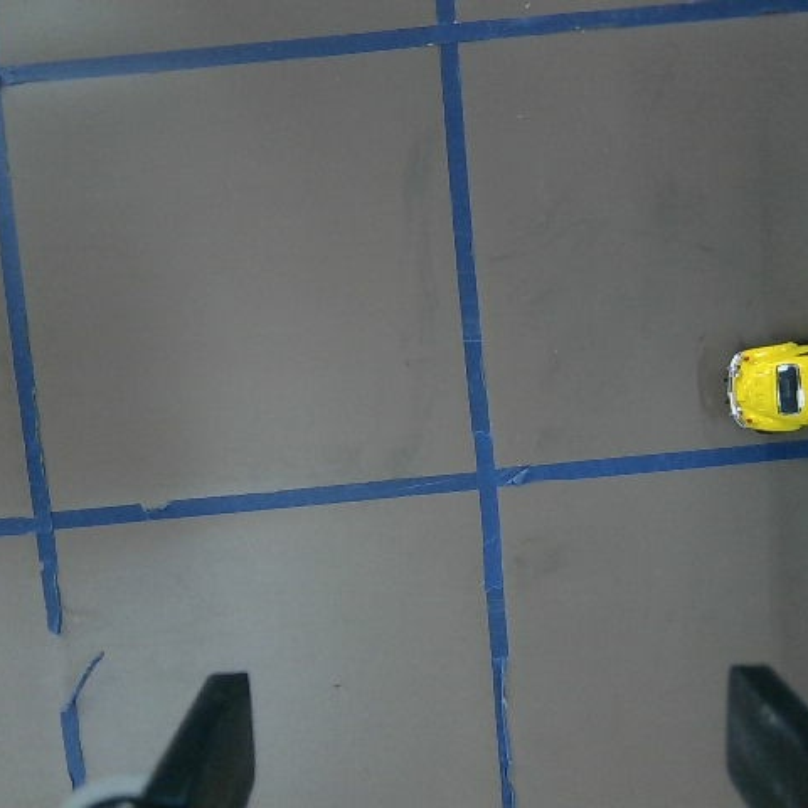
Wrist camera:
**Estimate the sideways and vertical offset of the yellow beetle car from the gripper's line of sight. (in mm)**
169 mm right / 44 mm up

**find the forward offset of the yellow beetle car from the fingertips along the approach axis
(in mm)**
241 mm

